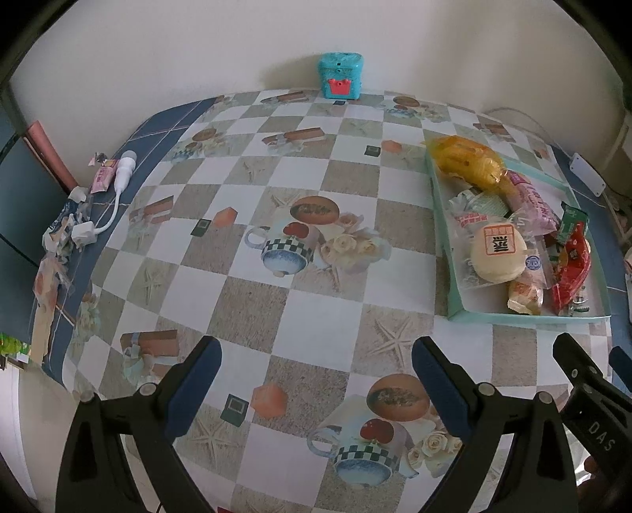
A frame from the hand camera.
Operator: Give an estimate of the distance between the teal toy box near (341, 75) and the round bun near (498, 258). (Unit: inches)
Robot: 15.5 in
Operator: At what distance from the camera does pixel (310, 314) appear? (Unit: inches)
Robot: 8.1 in
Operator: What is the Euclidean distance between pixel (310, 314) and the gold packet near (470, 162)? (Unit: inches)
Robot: 9.0 in
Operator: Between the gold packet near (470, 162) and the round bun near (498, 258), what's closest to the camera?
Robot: The round bun
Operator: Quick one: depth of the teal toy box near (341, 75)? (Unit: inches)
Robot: 12.9 in
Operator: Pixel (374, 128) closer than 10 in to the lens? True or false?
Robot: False
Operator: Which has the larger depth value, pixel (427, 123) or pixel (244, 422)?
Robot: Pixel (427, 123)
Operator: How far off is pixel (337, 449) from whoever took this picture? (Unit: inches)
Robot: 6.0 in
